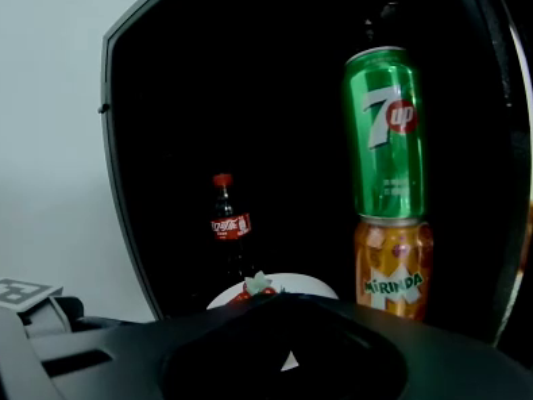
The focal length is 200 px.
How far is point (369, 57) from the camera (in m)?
0.10
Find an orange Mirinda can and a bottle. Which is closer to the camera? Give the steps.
Orange Mirinda can: at (393, 250), depth: about 11.5 cm
Bottle: at (231, 223), depth: about 25.5 cm
Compare the depths: 11.5 < 25.5
Closer to the camera: orange Mirinda can
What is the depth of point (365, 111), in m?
0.11
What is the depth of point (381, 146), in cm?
10.7
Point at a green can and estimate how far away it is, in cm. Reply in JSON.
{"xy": [381, 80], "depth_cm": 9.8}
